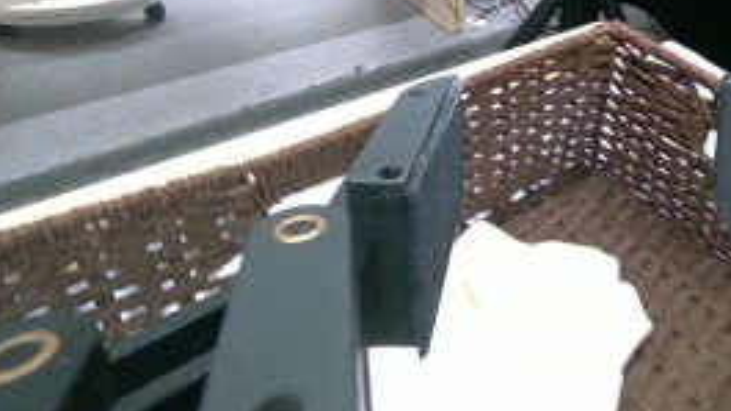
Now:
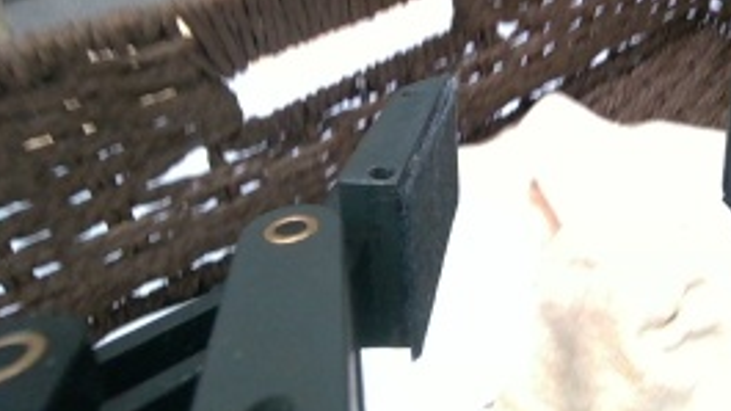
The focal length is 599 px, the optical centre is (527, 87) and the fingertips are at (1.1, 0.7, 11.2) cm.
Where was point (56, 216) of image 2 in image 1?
[150, 297]
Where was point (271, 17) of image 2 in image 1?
[302, 170]
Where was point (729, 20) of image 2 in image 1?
[612, 168]
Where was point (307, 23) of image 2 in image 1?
[321, 173]
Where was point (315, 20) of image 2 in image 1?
[327, 171]
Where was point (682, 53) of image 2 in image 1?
[578, 192]
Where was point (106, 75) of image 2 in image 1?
[202, 205]
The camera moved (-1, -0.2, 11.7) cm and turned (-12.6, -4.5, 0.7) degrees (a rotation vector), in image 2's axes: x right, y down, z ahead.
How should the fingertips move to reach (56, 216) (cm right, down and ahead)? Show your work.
Match in image 1: (150, 297)
Lens distortion: small
With the camera's turn undone = (150, 297) rotated by (12.6, 4.5, -0.7) degrees = (231, 156)
Shift in x = 231 - 56 = 175 px
Pixels from centre = 231 - 527 = -296 px
Depth = (focal length × move right - pixels from centre × move ahead) / shift = (599 × (-1) - (-296) × 11.7) / 175 = (-599 - (-3463.2)) / 175 = 2864.2 / 175 = 16.4 cm
Right of the camera ≈ -13.1 cm
Down from the camera ≈ 3.6 cm
Offset = (right, down, depth) - fingertips = (-13.1, 3.6, 16.4) - (1.1, 0.7, 11.2) = (-14.2, 2.9, 5.2) cm
Between the fingers? no
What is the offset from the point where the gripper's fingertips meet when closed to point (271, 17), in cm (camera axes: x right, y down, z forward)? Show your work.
Match in image 1: (302, 170)
Lens distortion: small
With the camera's turn undone = (302, 170) rotated by (12.6, 4.5, -0.7) degrees = (356, 40)
Shift in x = 356 - 271 = 85 px
Pixels from centre = 356 - 527 = -171 px
Depth = (focal length × move right - pixels from centre × move ahead) / shift = (599 × (-1) - (-171) × 11.7) / 85 = (-599 - (-2000.7)) / 85 = 1401.7 / 85 = 16.5 cm
Right of the camera = (x - centre x) × depth / focal length = (271 - 527) × 16.5 / 599 = -7.1 cm
Down from the camera = (y - centre y) × depth / focal length = (17 - 87) × 16.5 / 599 = -1.9 cm
Offset = (right, down, depth) - fingertips = (-7.1, -1.9, 16.5) - (1.1, 0.7, 11.2) = (-8.2, -2.6, 5.3) cm
Between the fingers? no
